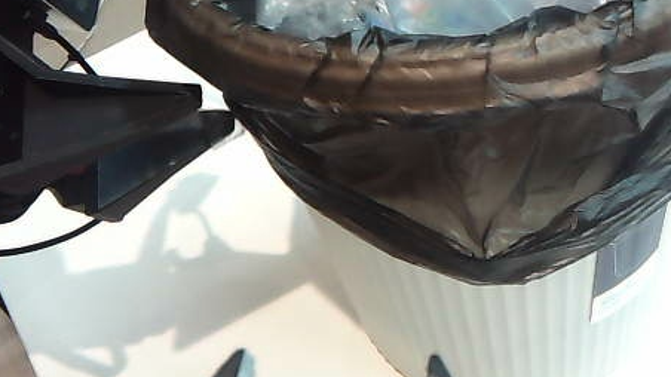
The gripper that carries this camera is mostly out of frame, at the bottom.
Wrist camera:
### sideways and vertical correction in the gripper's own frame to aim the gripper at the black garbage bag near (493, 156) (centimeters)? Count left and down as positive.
-3.6, 3.8

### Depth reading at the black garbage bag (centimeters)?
20.5

